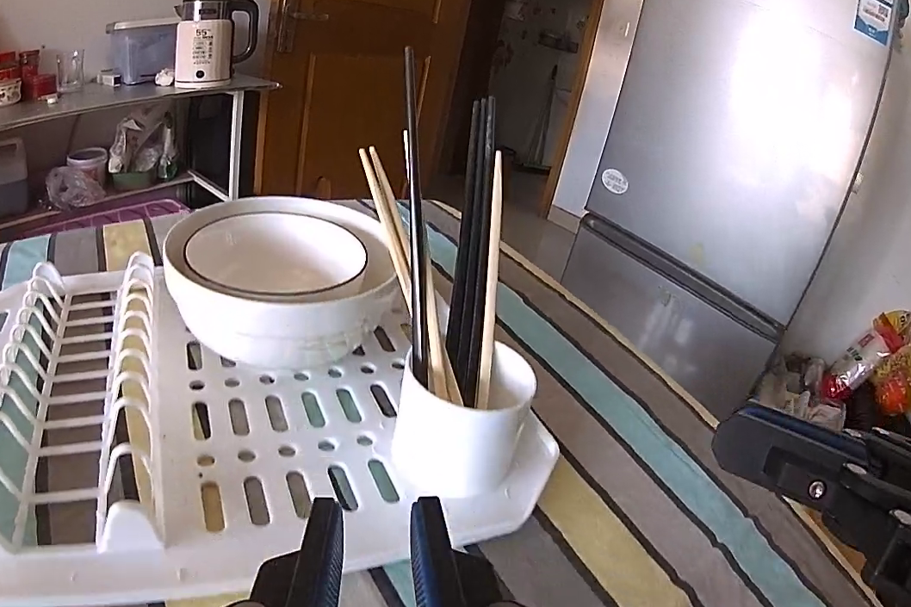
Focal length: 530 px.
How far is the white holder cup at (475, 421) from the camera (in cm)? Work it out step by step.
Real size ≈ 6.3 cm
Edges: (397, 409), (521, 428)
Size in the image = sqrt((521 - 397)^2 + (428 - 409)^2) = 125 px
Depth = focal length * real size / size in the image = 530 * 6.3 / 125 = 26.7 cm
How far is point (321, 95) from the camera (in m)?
1.442
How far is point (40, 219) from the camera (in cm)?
124.1
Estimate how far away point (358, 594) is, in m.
0.232
